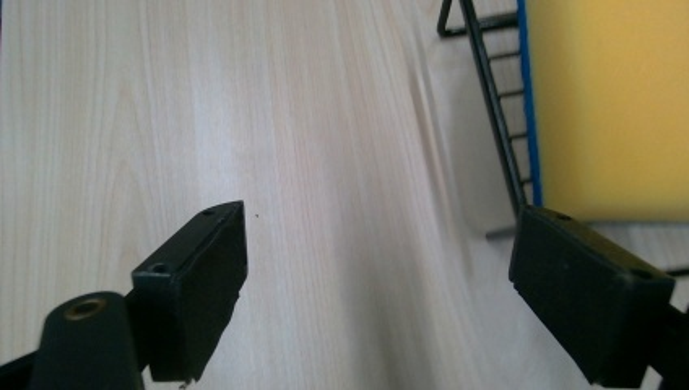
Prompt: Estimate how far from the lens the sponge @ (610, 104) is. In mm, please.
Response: Approximately 107 millimetres

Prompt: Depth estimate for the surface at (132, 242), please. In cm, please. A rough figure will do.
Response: Approximately 17 centimetres

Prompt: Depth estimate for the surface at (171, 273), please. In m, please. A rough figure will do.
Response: Approximately 0.06 metres

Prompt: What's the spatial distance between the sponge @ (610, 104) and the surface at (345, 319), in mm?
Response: Approximately 128 millimetres

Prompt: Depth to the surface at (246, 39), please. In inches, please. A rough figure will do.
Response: Approximately 7 inches

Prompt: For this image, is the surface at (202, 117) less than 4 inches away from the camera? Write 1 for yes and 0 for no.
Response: 0

